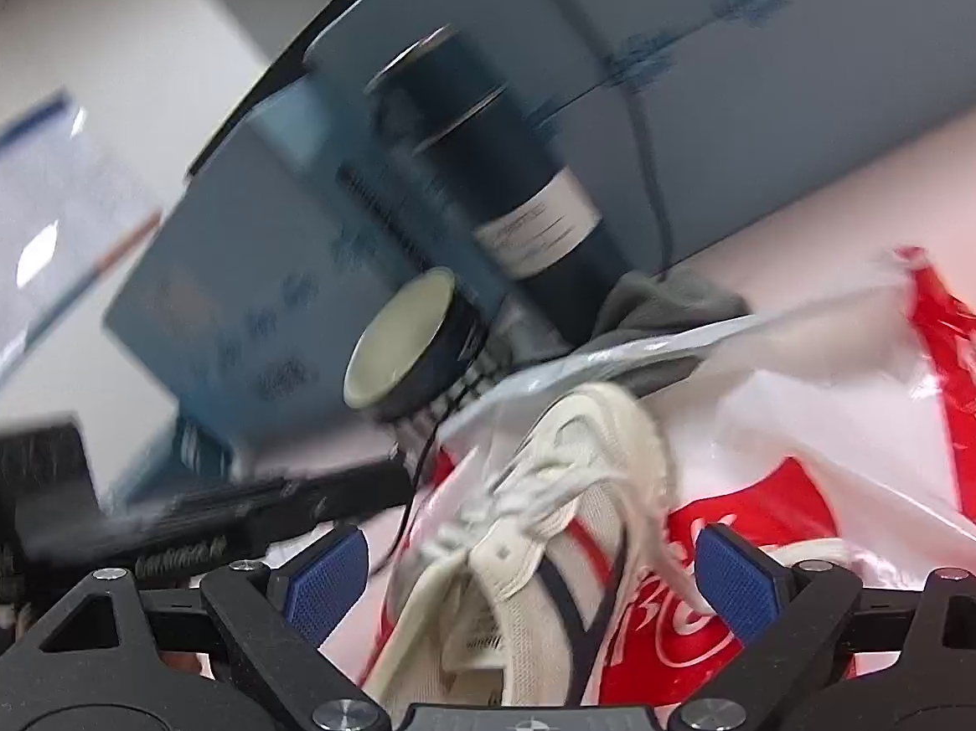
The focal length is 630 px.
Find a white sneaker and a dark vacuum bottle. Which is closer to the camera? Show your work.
White sneaker: at (512, 616), depth ≈ 18.6 cm
Dark vacuum bottle: at (437, 95), depth ≈ 30.5 cm
Depths: 18.6 < 30.5
Closer to the camera: white sneaker
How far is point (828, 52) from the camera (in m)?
0.333
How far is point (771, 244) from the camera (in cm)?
38.7
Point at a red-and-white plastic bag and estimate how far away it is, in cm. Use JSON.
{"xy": [870, 419], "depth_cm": 23.2}
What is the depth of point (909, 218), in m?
0.311
